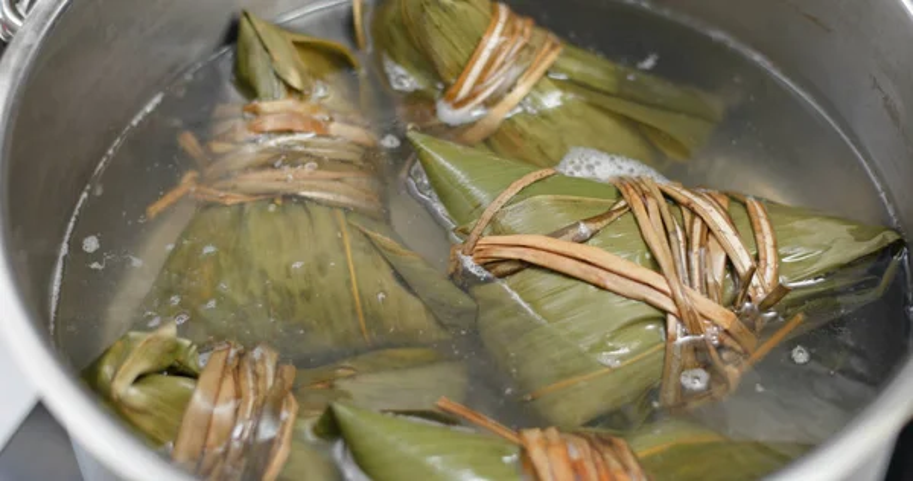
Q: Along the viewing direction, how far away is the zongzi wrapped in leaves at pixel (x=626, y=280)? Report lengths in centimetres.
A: 31.6 cm
